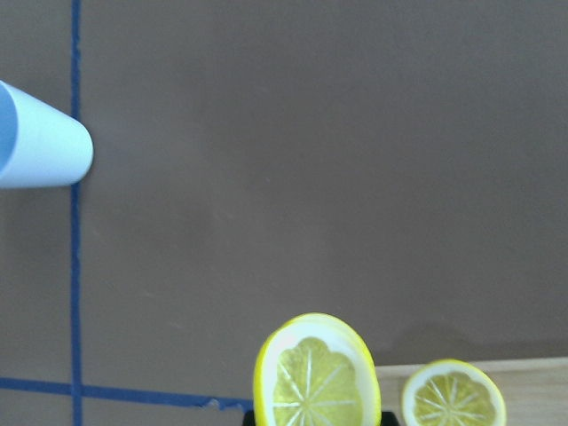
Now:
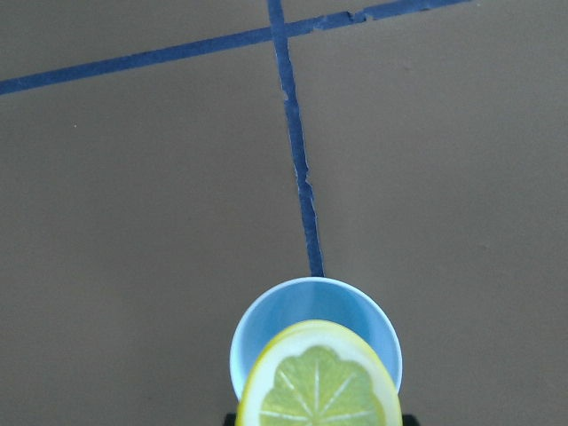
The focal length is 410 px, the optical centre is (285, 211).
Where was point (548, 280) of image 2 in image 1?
[228, 134]
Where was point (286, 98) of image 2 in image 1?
out of view
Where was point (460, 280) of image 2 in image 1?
[166, 129]
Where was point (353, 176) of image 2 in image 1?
[108, 44]
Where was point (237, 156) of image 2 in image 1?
[38, 27]
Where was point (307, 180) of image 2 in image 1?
[78, 46]
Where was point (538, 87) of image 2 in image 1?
out of view
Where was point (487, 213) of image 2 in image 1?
[193, 78]
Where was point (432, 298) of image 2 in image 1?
[146, 141]
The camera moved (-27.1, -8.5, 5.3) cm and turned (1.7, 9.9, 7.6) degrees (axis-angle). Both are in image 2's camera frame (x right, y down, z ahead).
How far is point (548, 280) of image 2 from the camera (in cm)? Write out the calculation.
In image 1: (228, 134)
Lens distortion: small
With the camera's turn undone = (228, 134) rotated by (-1.7, -9.9, -7.6) degrees = (144, 157)
Shift in x = 144 - 548 = -404 px
Pixels from centre = 144 - 285 = -141 px
Depth = (focal length * move right - pixels from centre * move ahead) / shift = (410 * (-27.1) - (-141) * 5.3) / (-404) = (-11111 - (-747.3)) / (-404) = -10363.7 / (-404) = 25.7 cm
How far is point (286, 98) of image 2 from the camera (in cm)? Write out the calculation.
In image 1: out of view, so can't triangulate
Estimated depth: about 27.5 cm
